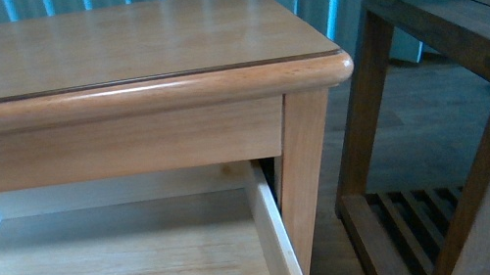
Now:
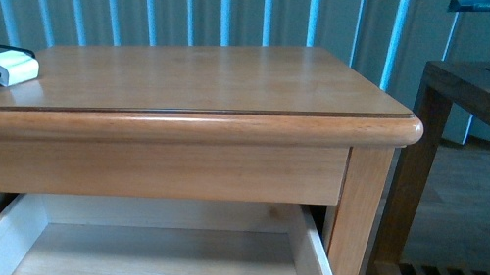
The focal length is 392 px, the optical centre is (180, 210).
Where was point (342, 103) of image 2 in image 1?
[268, 48]
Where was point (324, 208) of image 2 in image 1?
[272, 159]
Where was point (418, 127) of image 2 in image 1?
[347, 63]
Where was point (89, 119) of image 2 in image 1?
[3, 111]
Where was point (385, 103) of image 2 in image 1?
[312, 41]
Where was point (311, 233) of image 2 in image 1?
[261, 187]
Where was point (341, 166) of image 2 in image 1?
[277, 116]
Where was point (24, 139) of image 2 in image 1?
out of view
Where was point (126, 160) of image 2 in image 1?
[55, 146]
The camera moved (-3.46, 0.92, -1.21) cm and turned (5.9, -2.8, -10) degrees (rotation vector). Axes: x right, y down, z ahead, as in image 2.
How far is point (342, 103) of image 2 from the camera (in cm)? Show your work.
Match in image 1: (268, 48)
Lens distortion: small
Corrected for the turn = (268, 48) rotated by (-5.9, 2.8, 10) degrees = (308, 110)
Disparity in x = 308 − 342 = -34 px
Pixels from centre = 308 − 180 = 128 px
Depth = (focal length × move right − pixels from centre × move ahead) ÷ disparity = (392 × (-3.46) − 128 × (-1.21)) ÷ (-34) = (-1356.32 − (-154.88)) ÷ (-34) = -1201.44 ÷ (-34) = 35.3 cm
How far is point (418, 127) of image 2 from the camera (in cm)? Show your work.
Match in image 1: (347, 63)
Lens distortion: small
Corrected for the turn = (347, 63) rotated by (-5.9, 2.8, 10) degrees = (384, 137)
Disparity in x = 384 − 418 = -34 px
Pixels from centre = 384 − 180 = 204 px
Depth = (focal length × move right − pixels from centre × move ahead) ÷ disparity = (392 × (-3.46) − 204 × (-1.21)) ÷ (-34) = (-1356.32 − (-246.84)) ÷ (-34) = -1109.48 ÷ (-34) = 32.6 cm
